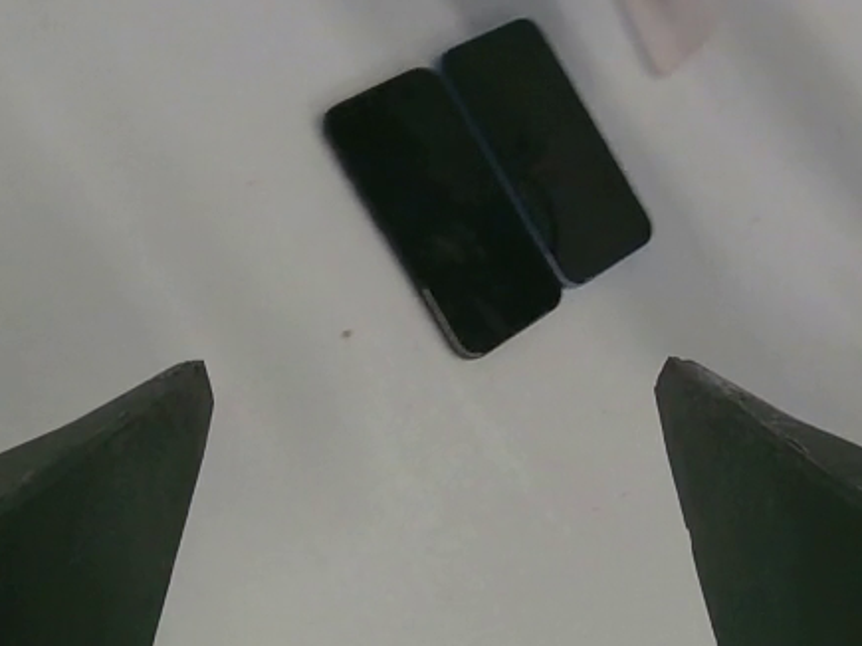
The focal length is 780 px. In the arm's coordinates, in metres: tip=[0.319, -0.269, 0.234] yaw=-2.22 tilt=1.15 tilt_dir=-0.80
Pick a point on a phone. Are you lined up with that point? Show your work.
Phone: pixel (409, 151)
Going straight down, the gripper lands at: (281, 422)
Error right in the image: about 0.057 m
Error up in the image: about 0.138 m
Image right, in the arm's axes = (cos(yaw), sin(yaw)) = (cos(-2.22), sin(-2.22)) = (-0.605, -0.797)
Image up, in the arm's axes = (-sin(yaw), cos(yaw)) = (0.797, -0.605)
Move = error right * image right + error up * image up = 0.057 * (-0.605, -0.797) + 0.138 * (0.797, -0.605) = (0.076, -0.129) m
New position = tip + move = (0.319, -0.269) + (0.076, -0.129) = (0.395, -0.398) m
Length of the move = sqrt(0.076^2 + (-0.129)^2) = 0.150 m
Lined up (within 0.02 m)? 0.150 >= 0.02, so no
